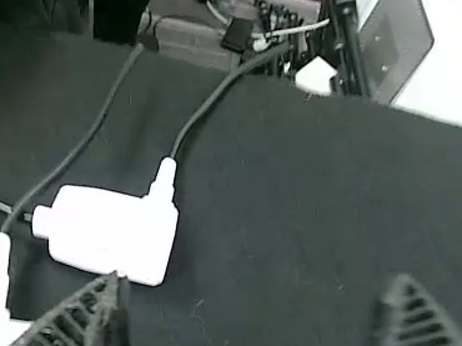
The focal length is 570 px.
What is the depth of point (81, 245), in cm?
21.3
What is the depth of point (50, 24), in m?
0.321
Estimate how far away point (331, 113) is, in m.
0.306
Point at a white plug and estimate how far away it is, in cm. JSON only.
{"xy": [101, 230], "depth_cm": 21.5}
